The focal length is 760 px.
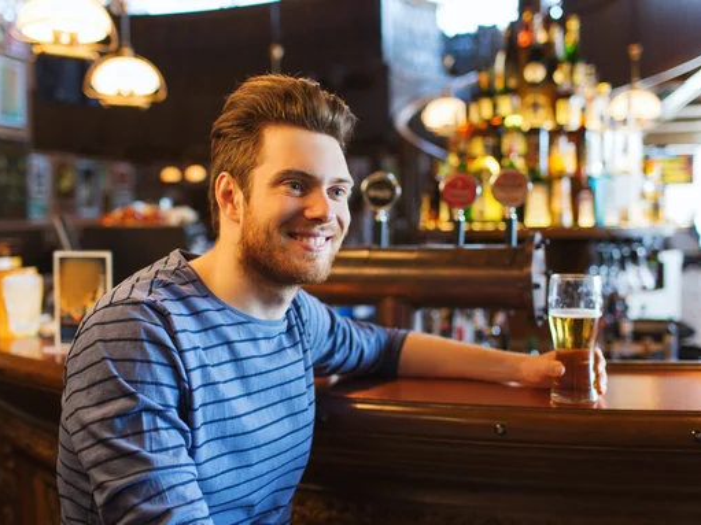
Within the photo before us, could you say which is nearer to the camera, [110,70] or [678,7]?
[110,70]

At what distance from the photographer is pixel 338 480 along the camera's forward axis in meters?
1.52

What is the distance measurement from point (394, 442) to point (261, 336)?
0.34 metres

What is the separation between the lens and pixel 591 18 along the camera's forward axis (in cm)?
585

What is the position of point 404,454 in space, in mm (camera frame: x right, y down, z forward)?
(98, 353, 1406)

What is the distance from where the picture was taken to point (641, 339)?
3.73 metres

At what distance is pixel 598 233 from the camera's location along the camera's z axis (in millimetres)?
3753

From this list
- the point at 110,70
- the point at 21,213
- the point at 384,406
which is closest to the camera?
the point at 384,406

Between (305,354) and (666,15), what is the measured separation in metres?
4.60

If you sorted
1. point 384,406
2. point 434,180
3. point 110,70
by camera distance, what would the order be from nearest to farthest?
point 384,406, point 110,70, point 434,180

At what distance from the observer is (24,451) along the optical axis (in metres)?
2.08

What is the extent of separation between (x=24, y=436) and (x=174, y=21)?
9025 millimetres

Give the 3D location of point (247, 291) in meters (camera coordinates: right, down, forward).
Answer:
(-0.17, 0.05, 1.24)

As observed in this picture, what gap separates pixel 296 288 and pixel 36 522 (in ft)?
4.04

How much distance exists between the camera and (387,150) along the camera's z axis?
420 inches

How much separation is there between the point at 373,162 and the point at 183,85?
3022 millimetres

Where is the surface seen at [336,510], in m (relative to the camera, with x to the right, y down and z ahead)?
(-0.03, 0.50, 1.54)

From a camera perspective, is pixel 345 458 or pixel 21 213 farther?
pixel 21 213

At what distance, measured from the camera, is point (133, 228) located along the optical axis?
2.57 m

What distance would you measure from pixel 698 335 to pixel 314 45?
5.45 m

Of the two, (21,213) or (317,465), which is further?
(21,213)

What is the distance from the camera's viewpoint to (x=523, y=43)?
14.1 feet

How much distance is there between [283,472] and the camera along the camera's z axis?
1.28 metres
